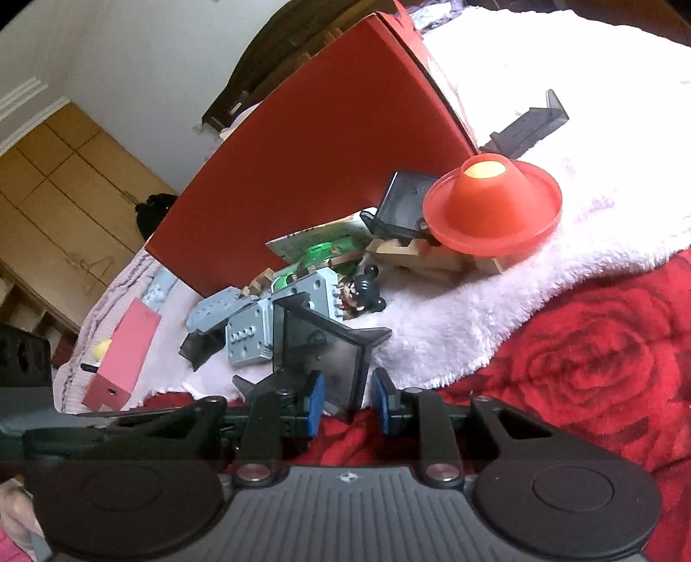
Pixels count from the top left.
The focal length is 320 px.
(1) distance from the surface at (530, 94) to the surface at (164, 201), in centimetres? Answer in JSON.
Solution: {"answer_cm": 303.3}
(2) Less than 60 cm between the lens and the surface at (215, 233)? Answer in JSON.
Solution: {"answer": true}
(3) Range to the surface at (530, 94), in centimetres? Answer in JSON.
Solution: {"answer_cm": 20.1}
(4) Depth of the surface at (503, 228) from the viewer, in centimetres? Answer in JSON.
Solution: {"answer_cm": 12.5}
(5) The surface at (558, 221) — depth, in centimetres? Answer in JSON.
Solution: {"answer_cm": 11.8}
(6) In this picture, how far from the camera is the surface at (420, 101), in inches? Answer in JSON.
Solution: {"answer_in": 6.2}
